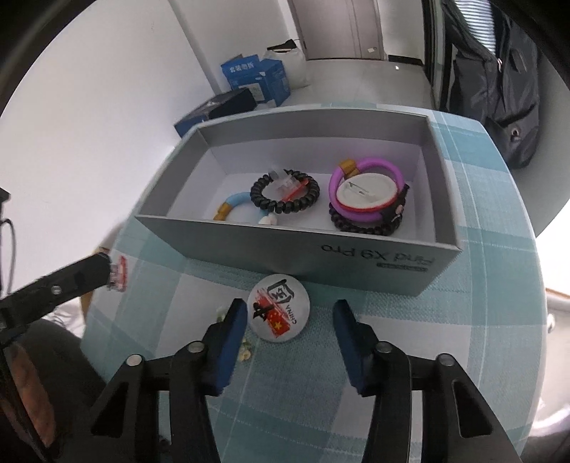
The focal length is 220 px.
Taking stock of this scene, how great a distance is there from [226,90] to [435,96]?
49.72 inches

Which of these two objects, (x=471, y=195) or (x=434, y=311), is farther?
(x=471, y=195)

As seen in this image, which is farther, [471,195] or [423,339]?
[471,195]

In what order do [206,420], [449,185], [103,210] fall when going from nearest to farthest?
[206,420], [449,185], [103,210]

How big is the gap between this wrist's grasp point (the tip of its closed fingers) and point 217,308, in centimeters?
5.6

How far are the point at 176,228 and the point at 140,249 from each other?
12.3cm

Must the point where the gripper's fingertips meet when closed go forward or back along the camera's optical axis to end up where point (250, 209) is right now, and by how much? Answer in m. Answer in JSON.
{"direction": "forward", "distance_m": 0.047}

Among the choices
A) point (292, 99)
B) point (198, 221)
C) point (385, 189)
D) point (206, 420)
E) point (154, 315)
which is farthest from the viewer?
point (292, 99)

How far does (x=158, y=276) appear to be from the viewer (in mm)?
172

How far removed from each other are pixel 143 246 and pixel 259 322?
161 millimetres

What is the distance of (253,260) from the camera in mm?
129

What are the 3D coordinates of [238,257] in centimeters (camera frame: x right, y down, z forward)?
(-3.2, 0.6, 13.2)

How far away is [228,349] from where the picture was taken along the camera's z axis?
7.8cm

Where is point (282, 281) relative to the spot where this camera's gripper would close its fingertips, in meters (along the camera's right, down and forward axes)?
(-0.007, -0.016, 0.004)

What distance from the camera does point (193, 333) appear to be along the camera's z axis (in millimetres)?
140

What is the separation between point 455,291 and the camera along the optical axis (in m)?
0.11

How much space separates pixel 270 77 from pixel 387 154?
125.9 cm

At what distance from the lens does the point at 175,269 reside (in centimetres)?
17.1

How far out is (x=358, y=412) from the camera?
0.306 feet

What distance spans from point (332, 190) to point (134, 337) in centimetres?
20.8

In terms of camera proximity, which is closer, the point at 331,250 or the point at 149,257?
the point at 331,250

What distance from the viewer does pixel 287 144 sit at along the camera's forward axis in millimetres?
159

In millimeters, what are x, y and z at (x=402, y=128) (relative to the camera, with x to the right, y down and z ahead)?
(73, -78, 116)

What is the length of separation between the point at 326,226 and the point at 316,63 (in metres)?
2.29

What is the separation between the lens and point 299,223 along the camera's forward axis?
15.7cm

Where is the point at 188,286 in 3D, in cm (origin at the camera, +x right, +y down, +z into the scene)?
(-8.1, 3.1, 15.9)

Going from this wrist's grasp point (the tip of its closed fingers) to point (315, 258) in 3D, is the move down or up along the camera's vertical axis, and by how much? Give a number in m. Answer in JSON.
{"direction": "up", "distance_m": 0.031}
